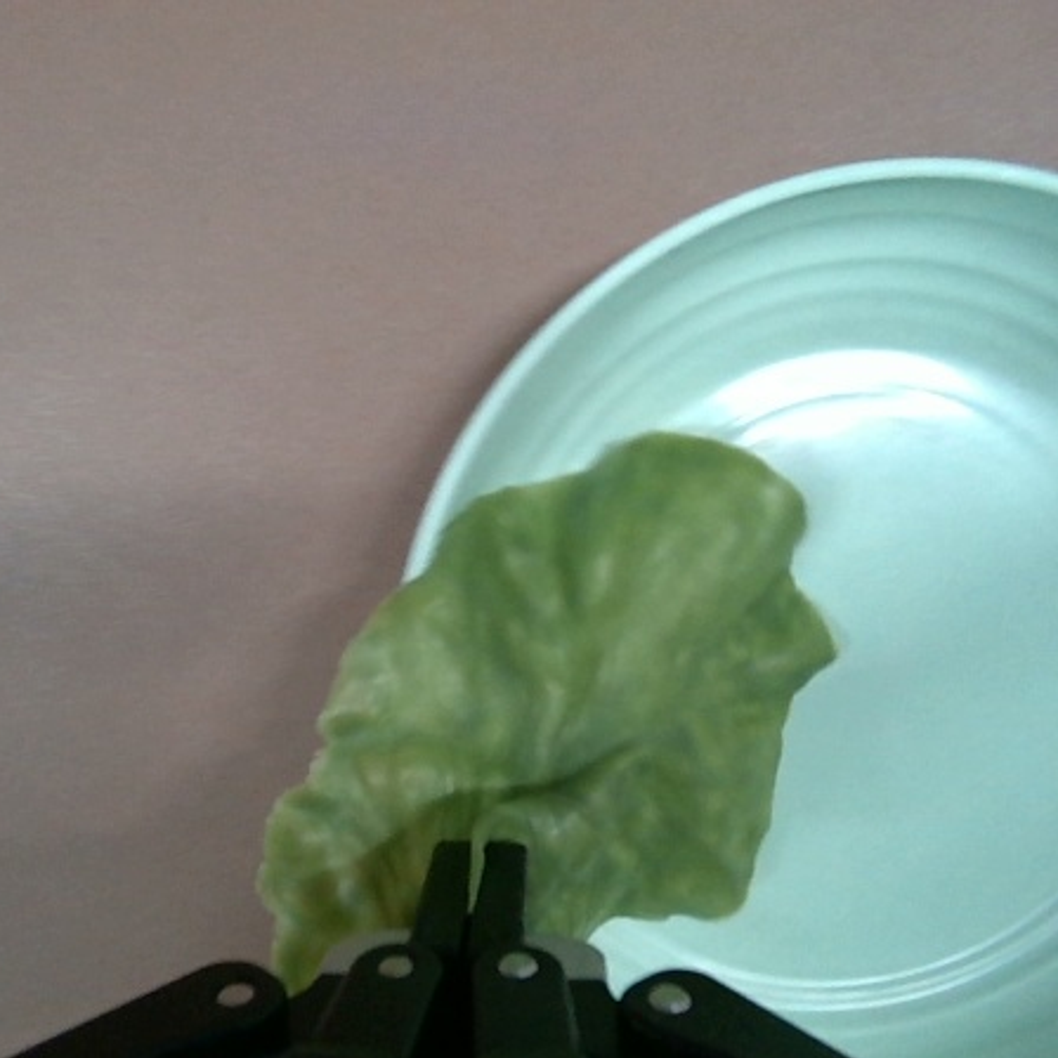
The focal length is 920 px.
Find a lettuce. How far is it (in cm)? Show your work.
Position in the image: (572, 690)
Opposite edges: (321, 737), (831, 649)
Span in the image = sqrt((831 - 321)^2 + (737 - 649)^2) = 518 px
True span ≈ 9.9 cm
Distance = focal length * true span / span in the image = 920 * 9.9 / 518 = 17.6 cm
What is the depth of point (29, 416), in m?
0.185
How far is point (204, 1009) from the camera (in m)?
0.106
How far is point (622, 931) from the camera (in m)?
0.198
